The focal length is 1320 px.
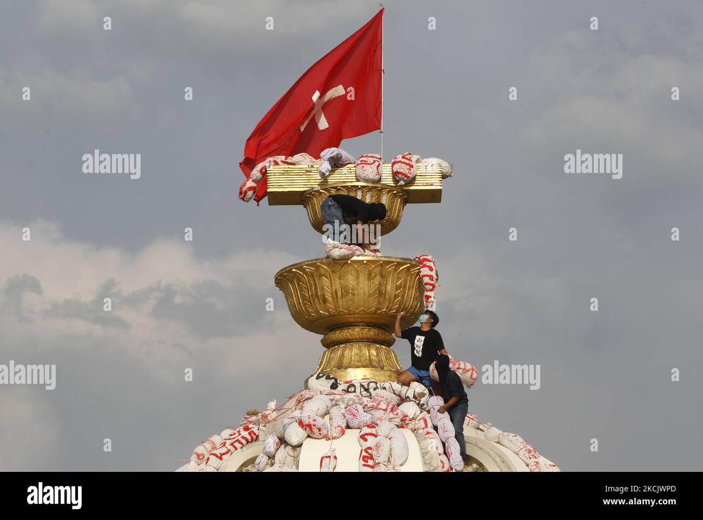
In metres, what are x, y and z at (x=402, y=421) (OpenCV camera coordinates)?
(0.80, 2.53, 20.66)

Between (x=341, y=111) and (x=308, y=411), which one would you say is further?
(x=341, y=111)

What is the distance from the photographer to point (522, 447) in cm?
2153

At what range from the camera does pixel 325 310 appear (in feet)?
74.3

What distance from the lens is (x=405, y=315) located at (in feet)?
74.8

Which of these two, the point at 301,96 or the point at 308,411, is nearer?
the point at 308,411

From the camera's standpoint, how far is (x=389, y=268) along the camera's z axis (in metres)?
22.4

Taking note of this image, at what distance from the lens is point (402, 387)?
70.8ft

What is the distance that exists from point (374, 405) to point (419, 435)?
35.3 inches

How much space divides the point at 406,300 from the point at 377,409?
2595 millimetres

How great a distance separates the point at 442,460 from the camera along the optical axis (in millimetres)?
19984

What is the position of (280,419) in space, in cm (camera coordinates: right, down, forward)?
(-115, 260, 2161)

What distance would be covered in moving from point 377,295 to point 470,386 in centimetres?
228

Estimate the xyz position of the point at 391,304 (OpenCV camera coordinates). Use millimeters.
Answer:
(678, 761, 22578)

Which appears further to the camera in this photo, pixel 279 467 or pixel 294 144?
pixel 294 144

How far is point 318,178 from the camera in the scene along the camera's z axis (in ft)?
76.6

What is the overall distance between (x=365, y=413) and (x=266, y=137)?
661 cm

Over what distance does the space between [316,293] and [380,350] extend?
4.81 ft

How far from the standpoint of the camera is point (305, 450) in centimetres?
1980

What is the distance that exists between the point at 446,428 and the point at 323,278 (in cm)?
360

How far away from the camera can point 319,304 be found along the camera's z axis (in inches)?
892
